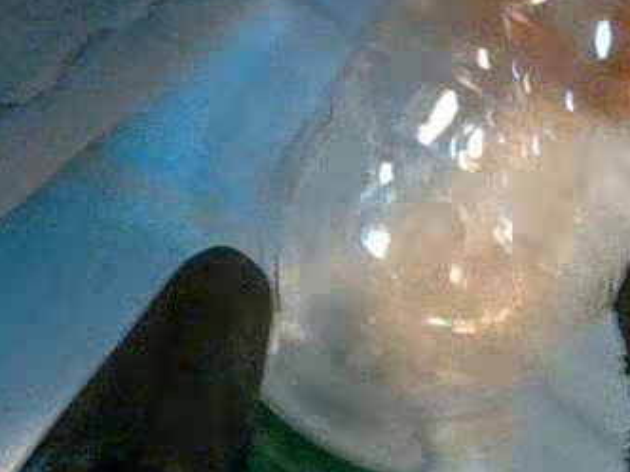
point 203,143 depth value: 14.1 cm.
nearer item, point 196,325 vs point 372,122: Point 196,325.
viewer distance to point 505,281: 10.7 cm.
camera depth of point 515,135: 10.2 cm.
